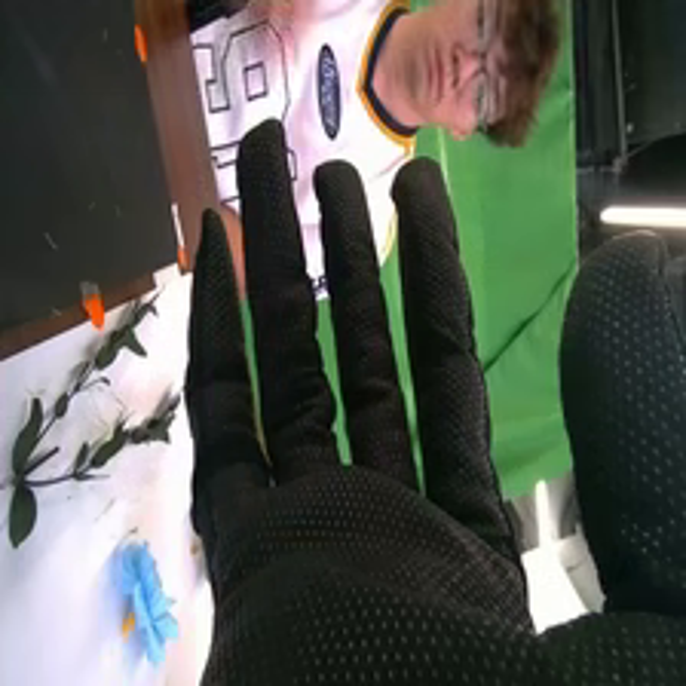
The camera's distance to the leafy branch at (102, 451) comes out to 20.9 cm.
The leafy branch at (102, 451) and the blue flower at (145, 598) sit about 5.8 cm from each other.
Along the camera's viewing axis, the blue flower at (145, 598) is 21.4 cm out.
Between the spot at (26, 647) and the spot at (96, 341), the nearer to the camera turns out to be the spot at (26, 647).
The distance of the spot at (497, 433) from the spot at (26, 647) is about 141.7 cm.
